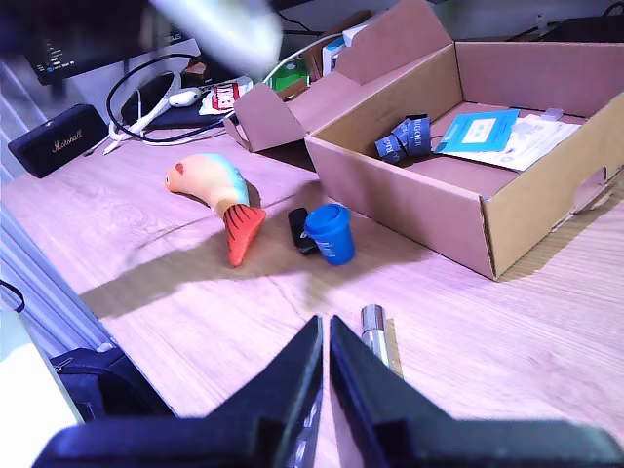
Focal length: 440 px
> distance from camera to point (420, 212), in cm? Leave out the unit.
31.4
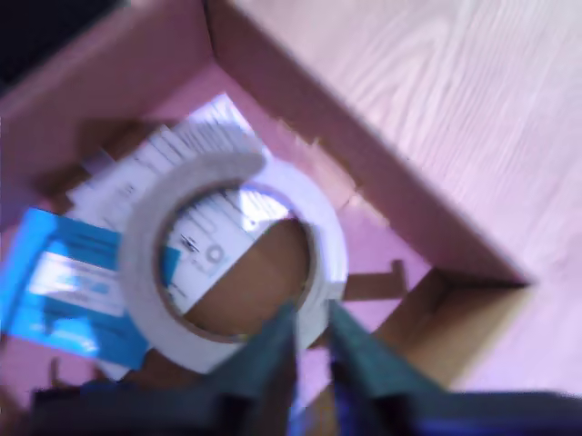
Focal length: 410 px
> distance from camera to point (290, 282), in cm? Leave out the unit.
22.1
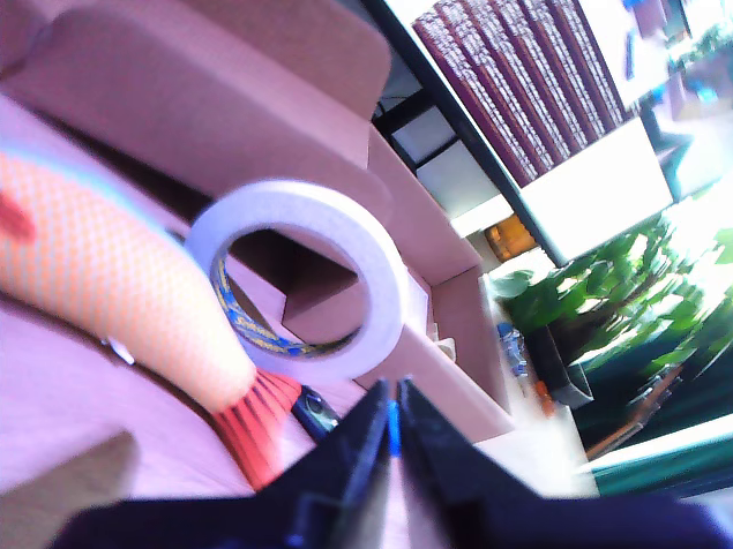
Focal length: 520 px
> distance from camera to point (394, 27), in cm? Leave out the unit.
46.6
